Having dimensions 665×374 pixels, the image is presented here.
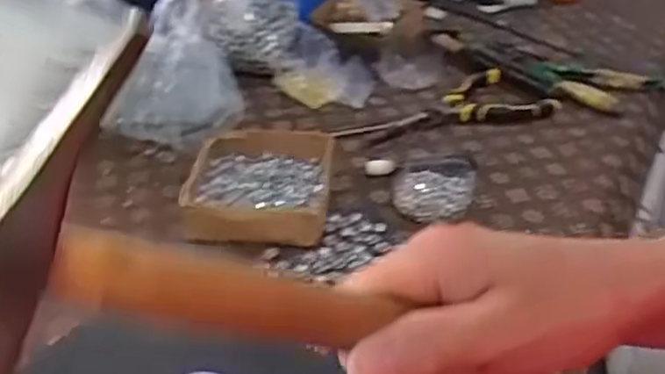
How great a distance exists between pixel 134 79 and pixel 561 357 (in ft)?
1.90

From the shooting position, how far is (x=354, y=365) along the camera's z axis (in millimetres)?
245

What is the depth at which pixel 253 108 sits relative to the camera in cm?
82.3

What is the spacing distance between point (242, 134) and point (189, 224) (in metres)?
0.12

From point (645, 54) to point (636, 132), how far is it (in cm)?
27.0

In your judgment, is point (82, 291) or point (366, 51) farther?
point (366, 51)

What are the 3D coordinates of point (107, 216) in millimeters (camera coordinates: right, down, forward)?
(-215, 28, 665)

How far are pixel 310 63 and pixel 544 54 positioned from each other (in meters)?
0.33

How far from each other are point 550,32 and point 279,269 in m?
0.68

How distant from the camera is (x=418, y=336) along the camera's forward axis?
9.95 inches

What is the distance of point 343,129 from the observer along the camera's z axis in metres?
0.79

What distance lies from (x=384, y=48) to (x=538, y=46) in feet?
0.72

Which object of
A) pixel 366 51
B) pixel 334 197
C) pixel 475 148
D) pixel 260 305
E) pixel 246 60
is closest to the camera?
pixel 260 305

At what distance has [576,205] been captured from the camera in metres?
0.66

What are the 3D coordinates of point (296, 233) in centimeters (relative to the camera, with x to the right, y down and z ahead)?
(-3.2, 4.1, 60.8)

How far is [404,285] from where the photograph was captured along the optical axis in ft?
0.89

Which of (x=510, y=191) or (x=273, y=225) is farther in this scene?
(x=510, y=191)

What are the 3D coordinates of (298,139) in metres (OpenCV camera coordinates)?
(-0.035, -0.049, 0.717)

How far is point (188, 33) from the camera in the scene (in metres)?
0.77

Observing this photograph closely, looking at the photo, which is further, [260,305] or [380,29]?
[380,29]

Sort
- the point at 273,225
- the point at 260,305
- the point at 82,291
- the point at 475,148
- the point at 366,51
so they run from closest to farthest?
1. the point at 82,291
2. the point at 260,305
3. the point at 273,225
4. the point at 475,148
5. the point at 366,51

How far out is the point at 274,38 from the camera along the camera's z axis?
0.88m

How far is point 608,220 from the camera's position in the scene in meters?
0.66
